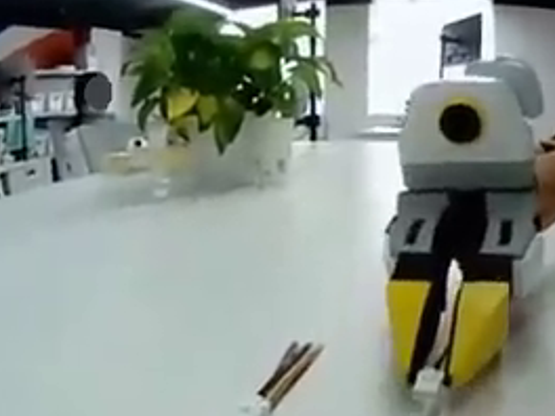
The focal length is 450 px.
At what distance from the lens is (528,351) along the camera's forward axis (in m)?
0.19

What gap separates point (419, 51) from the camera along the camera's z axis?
17.311 feet

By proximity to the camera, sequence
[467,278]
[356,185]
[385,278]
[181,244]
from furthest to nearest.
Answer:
[356,185]
[181,244]
[385,278]
[467,278]

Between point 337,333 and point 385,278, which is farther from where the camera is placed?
point 385,278

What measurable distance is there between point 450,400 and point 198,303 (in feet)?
0.59

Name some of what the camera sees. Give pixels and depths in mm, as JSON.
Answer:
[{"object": "potted plant", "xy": [225, 85], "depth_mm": 699}, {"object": "white plug", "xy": [427, 383], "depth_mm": 145}]

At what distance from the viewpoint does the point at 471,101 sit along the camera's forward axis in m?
0.21

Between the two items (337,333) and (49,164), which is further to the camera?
(49,164)

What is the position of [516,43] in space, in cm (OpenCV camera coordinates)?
(282.6, -216.6, 468.6)

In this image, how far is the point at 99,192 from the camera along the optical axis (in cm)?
89.5

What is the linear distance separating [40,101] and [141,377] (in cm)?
615.5

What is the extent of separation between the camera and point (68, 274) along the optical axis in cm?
37.5

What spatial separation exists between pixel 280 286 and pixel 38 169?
10.613 ft

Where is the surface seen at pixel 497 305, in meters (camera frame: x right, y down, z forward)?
(0.087, 0.039, 0.158)

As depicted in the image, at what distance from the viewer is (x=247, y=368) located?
210 mm

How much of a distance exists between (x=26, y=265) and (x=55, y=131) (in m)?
1.87

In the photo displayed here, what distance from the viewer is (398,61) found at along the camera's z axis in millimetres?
5417

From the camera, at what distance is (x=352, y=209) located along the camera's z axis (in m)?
0.55
